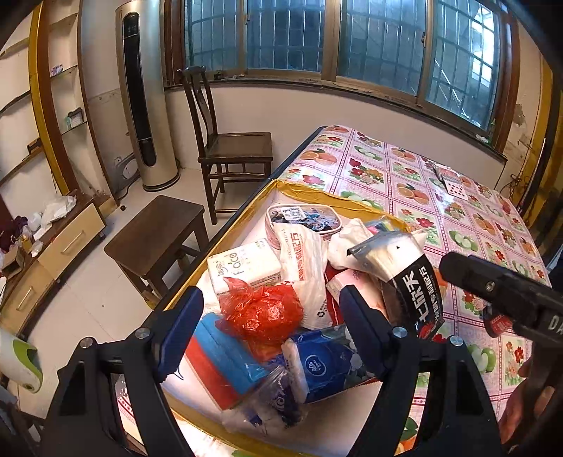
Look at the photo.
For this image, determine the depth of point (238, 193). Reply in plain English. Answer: The photo places point (238, 193) at a depth of 1.681 m.
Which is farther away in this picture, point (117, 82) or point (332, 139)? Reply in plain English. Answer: In this photo, of point (117, 82) and point (332, 139), the more distant one is point (117, 82).
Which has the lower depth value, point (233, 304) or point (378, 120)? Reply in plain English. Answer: Of point (233, 304) and point (378, 120), the camera is closer to point (233, 304).
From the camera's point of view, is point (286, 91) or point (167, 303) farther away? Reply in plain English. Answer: Between point (167, 303) and point (286, 91), the more distant from the lens is point (286, 91).
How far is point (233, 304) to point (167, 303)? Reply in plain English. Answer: The vector from point (233, 304) to point (167, 303) has a length of 0.111 m.
